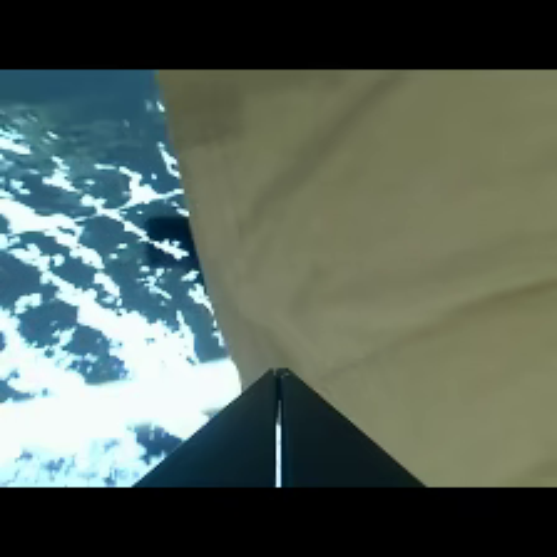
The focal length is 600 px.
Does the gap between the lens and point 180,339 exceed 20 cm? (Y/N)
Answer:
Y
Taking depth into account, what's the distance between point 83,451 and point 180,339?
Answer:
8.0 cm
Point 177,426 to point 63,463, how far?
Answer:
6.4 cm
